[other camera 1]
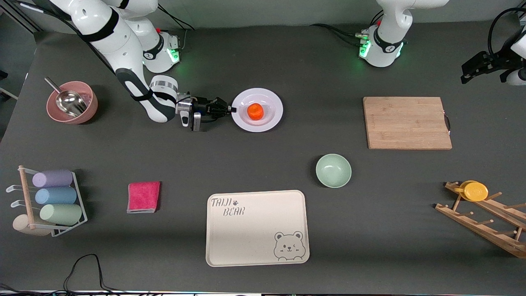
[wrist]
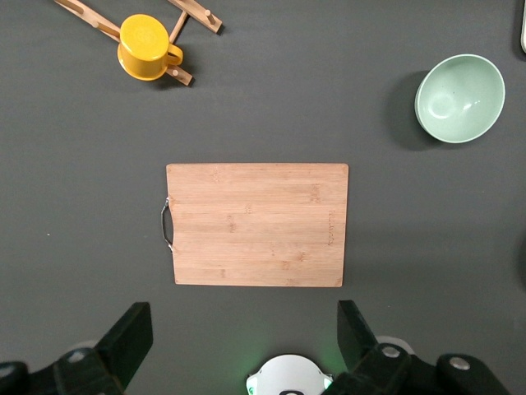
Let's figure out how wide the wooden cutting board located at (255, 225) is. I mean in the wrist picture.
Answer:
32.7 cm
